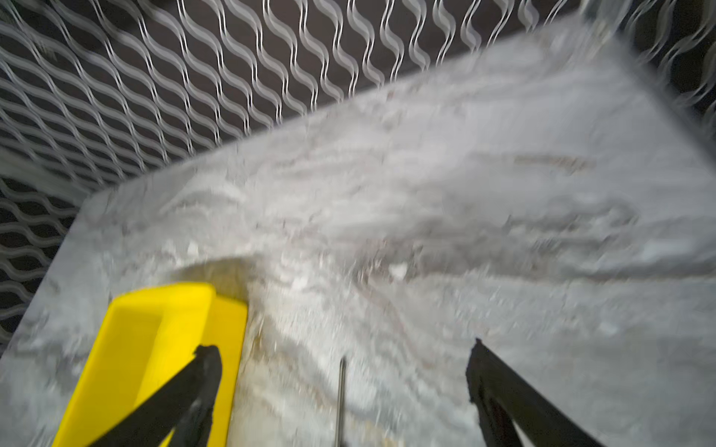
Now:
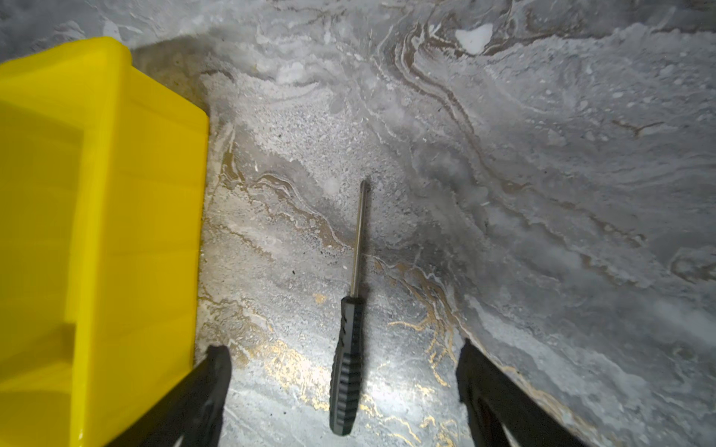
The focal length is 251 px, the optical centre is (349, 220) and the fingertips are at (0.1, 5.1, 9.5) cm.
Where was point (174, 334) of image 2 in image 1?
out of view
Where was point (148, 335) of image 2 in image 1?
out of view
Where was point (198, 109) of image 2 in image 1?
[242, 305]
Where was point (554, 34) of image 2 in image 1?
[437, 272]
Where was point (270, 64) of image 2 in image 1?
[288, 277]
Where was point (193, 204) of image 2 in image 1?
[231, 374]
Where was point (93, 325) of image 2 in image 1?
out of view
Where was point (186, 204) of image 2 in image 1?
[227, 375]
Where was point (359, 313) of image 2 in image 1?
out of view
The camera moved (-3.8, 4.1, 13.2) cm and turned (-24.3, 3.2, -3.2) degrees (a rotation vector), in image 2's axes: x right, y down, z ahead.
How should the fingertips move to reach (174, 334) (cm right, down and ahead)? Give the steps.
Same point in image 1: out of view, so can't triangulate
Depth ≈ 18.6 cm
Right of the camera ≈ -13.0 cm
Down from the camera ≈ 7.9 cm
Offset = (right, down, depth) − fingertips = (-13.0, 7.9, 18.6) − (0.1, 5.1, 9.5) = (-13.1, 2.8, 9.1) cm
Between the fingers? no
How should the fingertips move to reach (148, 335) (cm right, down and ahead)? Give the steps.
Same point in image 1: out of view, so can't triangulate
Depth ≈ 16.8 cm
Right of the camera ≈ -13.5 cm
Down from the camera ≈ 7.2 cm
Offset = (right, down, depth) − fingertips = (-13.5, 7.2, 16.8) − (0.1, 5.1, 9.5) = (-13.6, 2.1, 7.3) cm
Between the fingers? no
